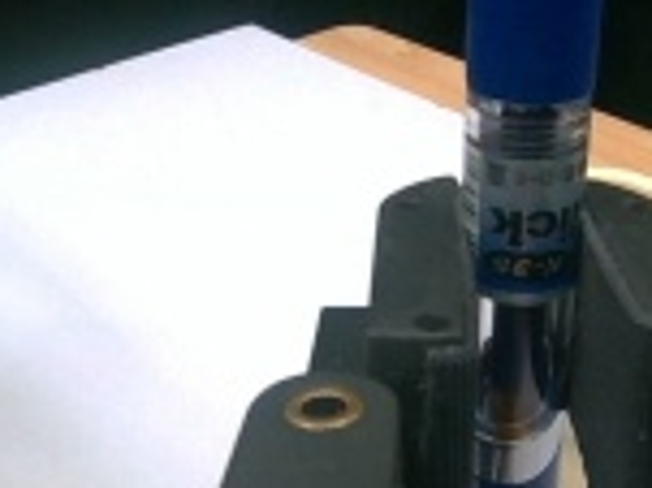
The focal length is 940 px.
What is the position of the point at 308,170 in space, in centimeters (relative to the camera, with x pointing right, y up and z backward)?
(-0.8, 4.1, -51.6)

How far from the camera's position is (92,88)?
61.9 cm

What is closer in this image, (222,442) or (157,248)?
(222,442)

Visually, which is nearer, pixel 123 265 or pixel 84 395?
pixel 84 395

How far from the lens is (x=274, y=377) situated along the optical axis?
369 millimetres

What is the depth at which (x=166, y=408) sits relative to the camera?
355mm

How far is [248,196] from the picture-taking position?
0.492m

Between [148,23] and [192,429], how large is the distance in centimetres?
116.8

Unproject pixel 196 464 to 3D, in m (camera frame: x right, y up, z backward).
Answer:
(-0.043, -0.075, -0.330)

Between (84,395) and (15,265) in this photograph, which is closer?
(84,395)

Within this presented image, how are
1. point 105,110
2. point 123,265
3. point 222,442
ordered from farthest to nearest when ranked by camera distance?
point 105,110
point 123,265
point 222,442

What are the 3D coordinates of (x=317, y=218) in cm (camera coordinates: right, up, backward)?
(-0.3, 1.3, -47.1)

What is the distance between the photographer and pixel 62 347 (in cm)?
38.9

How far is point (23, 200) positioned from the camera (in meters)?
0.493

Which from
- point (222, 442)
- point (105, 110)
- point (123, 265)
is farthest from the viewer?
point (105, 110)

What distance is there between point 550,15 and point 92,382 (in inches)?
12.69

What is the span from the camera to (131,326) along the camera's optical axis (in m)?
0.399

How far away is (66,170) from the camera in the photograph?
0.520m

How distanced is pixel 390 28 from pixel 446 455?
1.622m

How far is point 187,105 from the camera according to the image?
59.1 cm

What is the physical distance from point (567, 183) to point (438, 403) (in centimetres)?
2.6

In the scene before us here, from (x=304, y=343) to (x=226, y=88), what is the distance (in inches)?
10.91

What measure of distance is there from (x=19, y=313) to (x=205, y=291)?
7.7 centimetres
